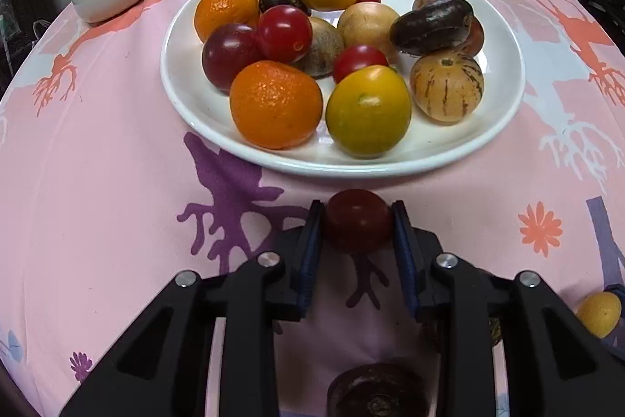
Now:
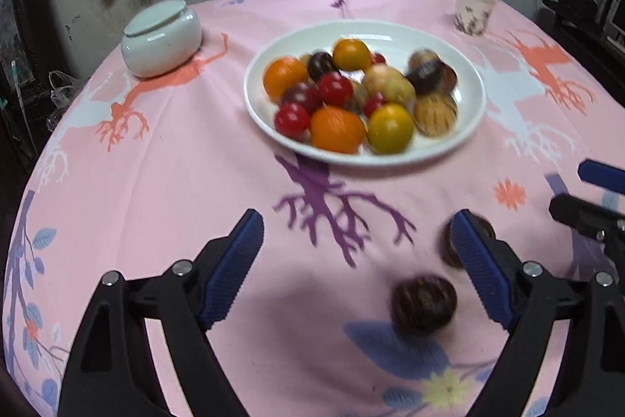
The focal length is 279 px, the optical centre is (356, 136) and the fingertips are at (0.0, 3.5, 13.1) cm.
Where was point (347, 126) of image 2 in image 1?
[286, 98]
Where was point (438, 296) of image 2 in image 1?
[401, 410]
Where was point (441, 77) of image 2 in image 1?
[461, 27]
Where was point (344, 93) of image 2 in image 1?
[294, 38]
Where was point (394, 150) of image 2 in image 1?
[372, 149]
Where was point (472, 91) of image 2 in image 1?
[506, 59]
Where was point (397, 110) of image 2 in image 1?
[385, 76]
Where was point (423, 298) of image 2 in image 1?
[376, 412]
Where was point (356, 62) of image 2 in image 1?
out of view
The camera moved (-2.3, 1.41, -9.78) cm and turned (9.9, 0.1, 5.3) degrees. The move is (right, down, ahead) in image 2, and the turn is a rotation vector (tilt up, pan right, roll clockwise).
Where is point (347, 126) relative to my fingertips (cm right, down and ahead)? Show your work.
In image 1: (286, 98)
Lens distortion: small
Corrected for the turn = (286, 98) rotated by (-9.9, -0.1, -5.3) degrees = (285, 153)
Parallax in x = 285 - 347 = -62 px
Pixels from centre = 285 - 356 = -71 px
Depth = (focal length × move right - pixels from centre × move ahead) / parallax = (279 × (-2.3) - (-71) × (-9.78)) / (-62) = (-641.7 - 694.38) / (-62) = -1336.08 / (-62) = 21.5 cm
Right of the camera = (x - centre x) × depth / focal length = (347 - 356) × 21.5 / 279 = -0.7 cm
Down from the camera = (y - centre y) × depth / focal length = (126 - 136) × 21.5 / 279 = -0.8 cm
From the fingertips = (right, down, depth) - fingertips = (-0.7, -0.8, 21.5) - (0.0, 3.5, 13.1) = (-0.7, -4.3, 8.4) cm
Between the fingers? no
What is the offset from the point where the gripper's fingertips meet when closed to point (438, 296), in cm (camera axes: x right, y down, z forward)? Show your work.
In image 1: (401, 410)
Lens distortion: too large to triangulate
Depth by eye ≈ 14.6 cm
Right of the camera ≈ 5.0 cm
Down from the camera ≈ 9.9 cm
From the fingertips = (right, down, depth) - fingertips = (5.0, 9.9, 14.6) - (0.0, 3.5, 13.1) = (5.0, 6.4, 1.5) cm
Between the fingers? no
